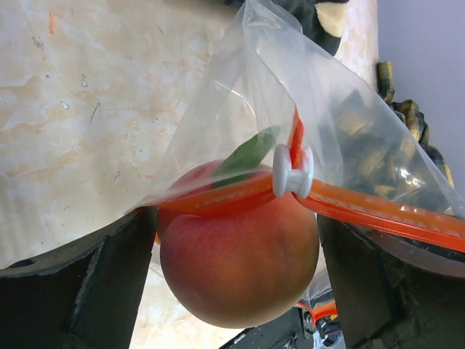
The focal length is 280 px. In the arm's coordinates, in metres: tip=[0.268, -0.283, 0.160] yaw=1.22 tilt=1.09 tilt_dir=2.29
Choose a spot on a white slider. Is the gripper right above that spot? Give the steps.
White slider: pixel (288, 179)
Spot straight below the gripper: (238, 211)
Error right in the image ~ -0.020 m (measured in the arm's xy plane; from this camera angle, the point appears right of the landing spot)
Error up in the image ~ 0.016 m
Image right, in the arm's axes = (cos(yaw), sin(yaw)) = (cos(1.22), sin(1.22)) = (0.344, 0.939)
Image up, in the arm's axes = (-sin(yaw), cos(yaw)) = (-0.939, 0.344)
Move = error right * image right + error up * image up = -0.020 * (0.344, 0.939) + 0.016 * (-0.939, 0.344) = (-0.022, -0.013) m
New position = tip + move = (0.268, -0.283) + (-0.022, -0.013) = (0.246, -0.296) m
Distance to move = sqrt((-0.022)**2 + (-0.013)**2) = 0.026 m
Lined up (within 0.02 m)? 0.026 >= 0.02, so no
